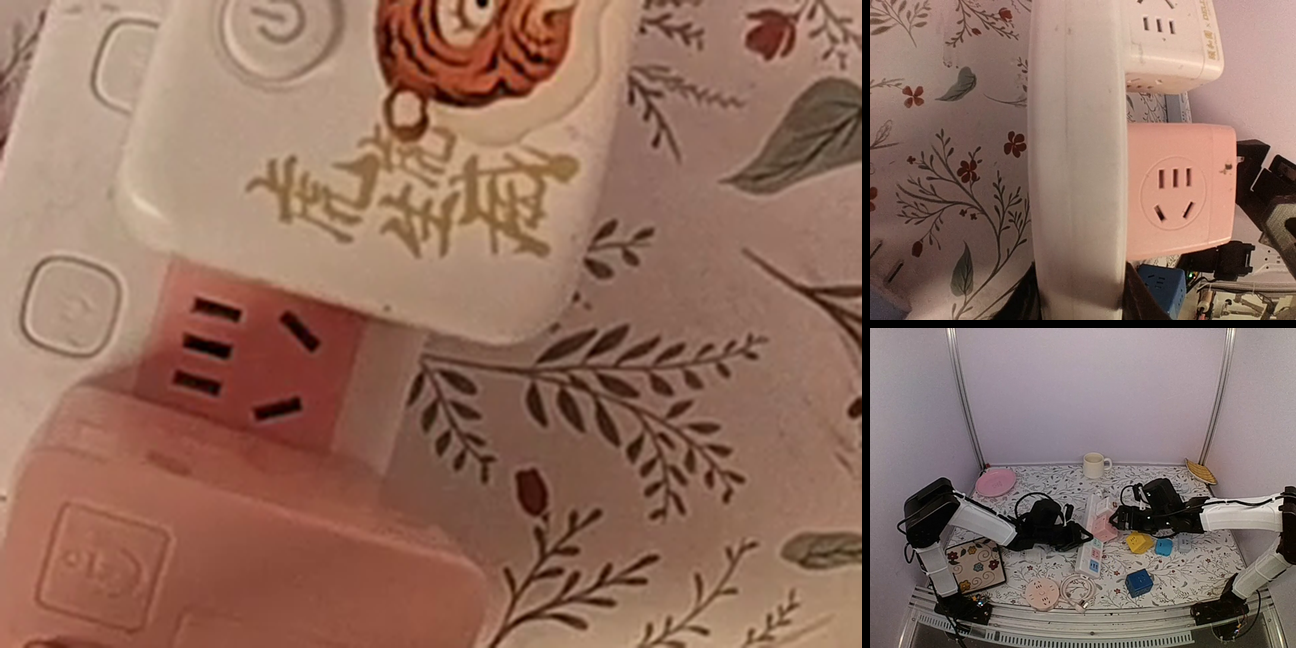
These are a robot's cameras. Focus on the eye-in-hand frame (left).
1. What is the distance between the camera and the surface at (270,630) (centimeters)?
11.9
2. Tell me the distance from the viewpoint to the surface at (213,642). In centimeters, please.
11.7
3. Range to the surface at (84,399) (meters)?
0.156
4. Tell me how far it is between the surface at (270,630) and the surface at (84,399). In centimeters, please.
5.6
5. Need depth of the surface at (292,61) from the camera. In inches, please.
4.7
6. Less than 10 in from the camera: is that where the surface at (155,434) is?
Yes
